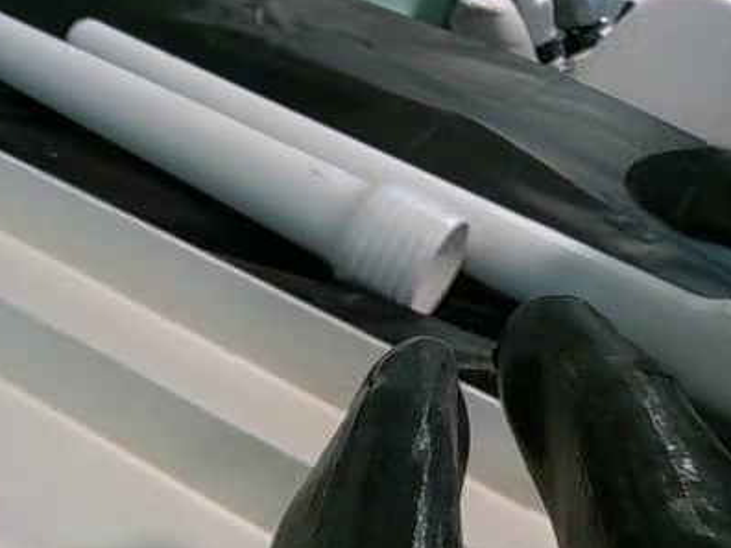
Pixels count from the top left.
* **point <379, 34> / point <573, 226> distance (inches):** 8.6
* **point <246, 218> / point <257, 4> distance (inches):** 9.2
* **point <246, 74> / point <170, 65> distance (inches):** 2.8
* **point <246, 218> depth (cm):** 29.3
